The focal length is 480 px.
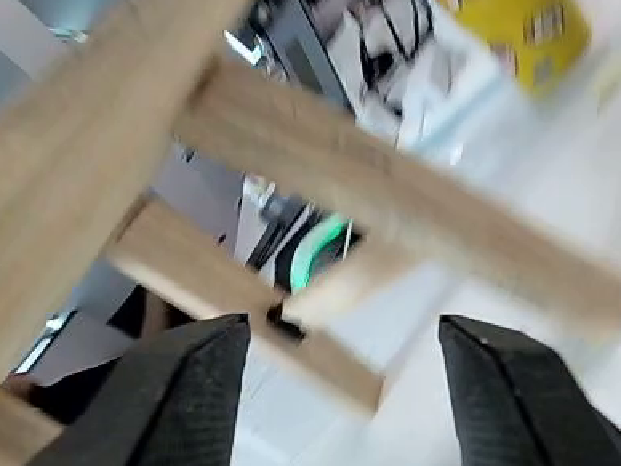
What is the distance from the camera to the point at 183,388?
0.218ft

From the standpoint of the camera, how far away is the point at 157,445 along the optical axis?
0.192 ft

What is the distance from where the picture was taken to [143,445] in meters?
0.056

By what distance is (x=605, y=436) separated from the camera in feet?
0.184

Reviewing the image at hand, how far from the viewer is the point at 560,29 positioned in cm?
41.5

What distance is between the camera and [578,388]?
0.062 metres

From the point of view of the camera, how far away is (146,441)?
0.057 m

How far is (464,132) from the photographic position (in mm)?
580

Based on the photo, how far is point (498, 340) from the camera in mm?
75
